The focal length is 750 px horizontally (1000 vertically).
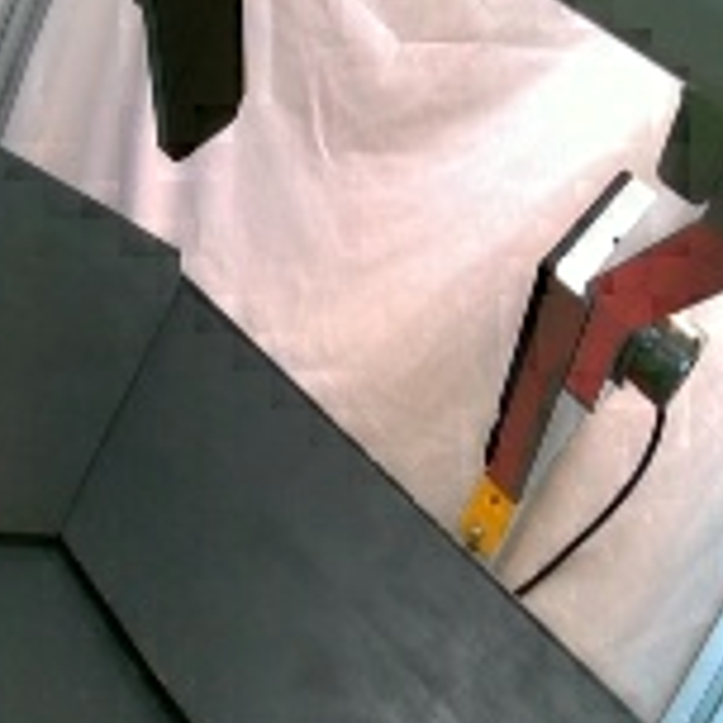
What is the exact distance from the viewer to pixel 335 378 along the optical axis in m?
0.677

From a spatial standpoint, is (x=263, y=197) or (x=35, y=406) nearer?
(x=35, y=406)

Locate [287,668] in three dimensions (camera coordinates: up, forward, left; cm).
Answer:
(-14.5, 45.9, 4.6)

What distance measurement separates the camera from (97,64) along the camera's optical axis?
917 millimetres

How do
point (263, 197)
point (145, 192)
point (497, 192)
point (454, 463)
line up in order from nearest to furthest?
point (454, 463) → point (497, 192) → point (263, 197) → point (145, 192)

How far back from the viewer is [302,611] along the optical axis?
0.484 m

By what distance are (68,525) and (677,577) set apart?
0.439 m

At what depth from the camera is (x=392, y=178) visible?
0.728m

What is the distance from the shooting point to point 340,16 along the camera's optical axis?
2.575 ft

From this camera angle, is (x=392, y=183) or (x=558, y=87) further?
(x=392, y=183)

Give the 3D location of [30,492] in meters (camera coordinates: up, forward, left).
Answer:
(-0.067, 0.485, 0.224)

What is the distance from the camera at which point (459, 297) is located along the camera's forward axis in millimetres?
649

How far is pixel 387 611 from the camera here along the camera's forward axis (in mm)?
490

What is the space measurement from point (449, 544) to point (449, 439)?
111 millimetres

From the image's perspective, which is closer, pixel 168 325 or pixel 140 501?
pixel 140 501

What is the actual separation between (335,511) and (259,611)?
0.082m

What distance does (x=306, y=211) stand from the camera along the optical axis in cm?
76.1

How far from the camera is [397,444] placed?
2.088ft

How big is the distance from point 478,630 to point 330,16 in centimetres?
51.3

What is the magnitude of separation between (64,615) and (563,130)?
49.5cm

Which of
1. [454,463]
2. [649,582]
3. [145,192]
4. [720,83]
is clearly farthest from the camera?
[145,192]

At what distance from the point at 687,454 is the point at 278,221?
418 mm

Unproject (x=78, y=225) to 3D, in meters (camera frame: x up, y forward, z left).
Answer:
(0.078, 0.560, 0.218)
